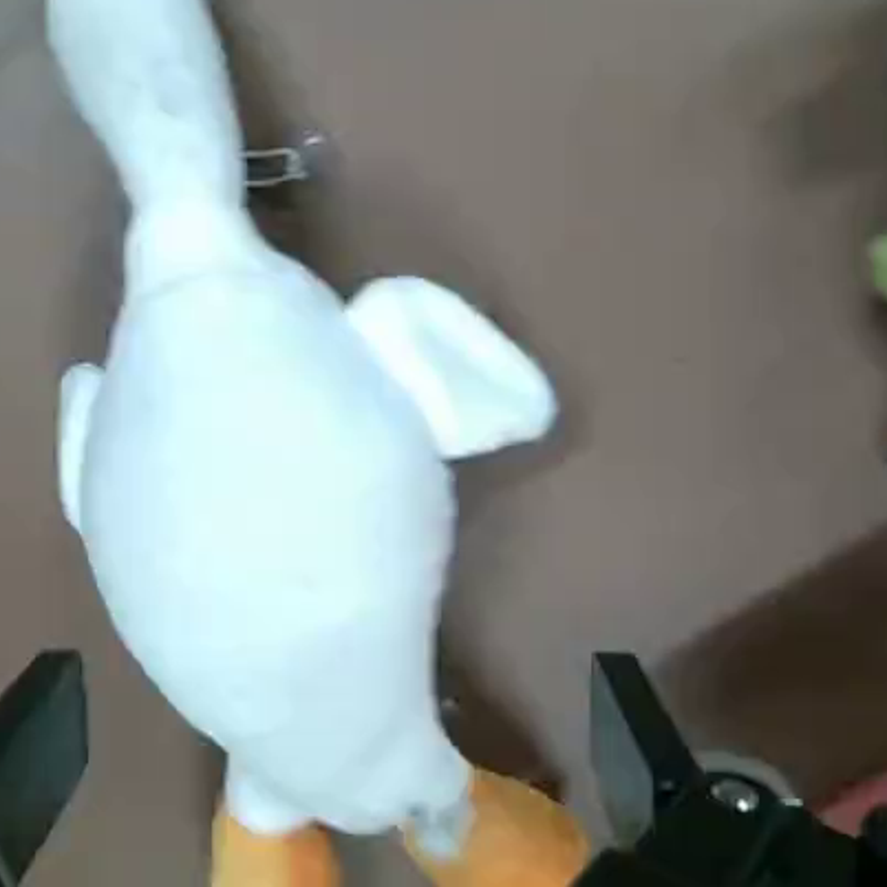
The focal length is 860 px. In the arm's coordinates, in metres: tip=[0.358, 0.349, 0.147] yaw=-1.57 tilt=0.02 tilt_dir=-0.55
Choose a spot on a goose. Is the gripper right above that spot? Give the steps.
Goose: at (259, 537)
Spot straight below the gripper: (357, 546)
Gap right in the image ≈ -0.025 m
Gap up in the image ≈ 0.005 m
Image right, in the arm's axes = (cos(yaw), sin(yaw)) = (cos(-1.57), sin(-1.57)) = (0.001, -1.000)
Image up, in the arm's axes = (-sin(yaw), cos(yaw)) = (1.000, 0.001)
Move = gap right × image right + gap up × image up = -0.025 × (0.001, -1.000) + 0.005 × (1.000, 0.001) = (0.005, 0.025) m
New position = tip + move = (0.358, 0.349) + (0.005, 0.025) = (0.363, 0.374) m
Distance to move = √(0.005² + 0.025²) = 0.025 m
Lined up (within 0.02 m)? 0.025 ≥ 0.02, so no
